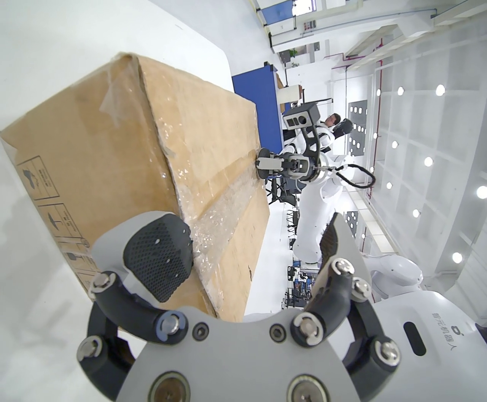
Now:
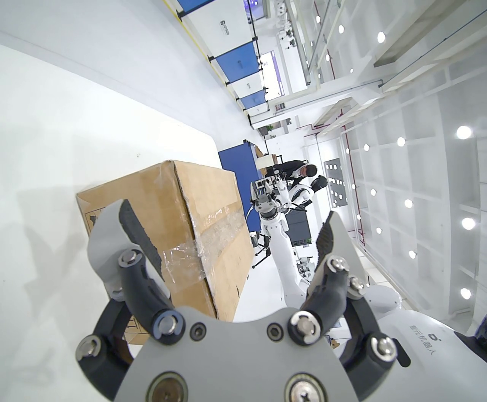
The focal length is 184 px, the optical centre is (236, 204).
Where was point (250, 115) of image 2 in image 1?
[271, 34]
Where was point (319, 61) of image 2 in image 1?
out of view
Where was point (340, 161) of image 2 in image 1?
[367, 103]
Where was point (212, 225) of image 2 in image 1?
[222, 192]
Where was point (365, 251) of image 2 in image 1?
[369, 203]
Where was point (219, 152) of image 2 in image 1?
[233, 77]
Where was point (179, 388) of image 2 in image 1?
on the gripper
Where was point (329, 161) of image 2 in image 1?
[355, 102]
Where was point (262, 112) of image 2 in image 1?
[287, 30]
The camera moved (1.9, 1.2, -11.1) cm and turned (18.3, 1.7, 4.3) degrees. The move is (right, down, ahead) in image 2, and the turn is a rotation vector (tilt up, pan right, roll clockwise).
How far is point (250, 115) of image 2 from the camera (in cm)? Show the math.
In image 1: (271, 34)
Lens distortion: too large to triangulate
Estimated depth ≈ 646.1 cm
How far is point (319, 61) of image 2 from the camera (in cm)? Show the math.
In image 1: out of view, so can't triangulate
Estimated depth ≈ 540.3 cm
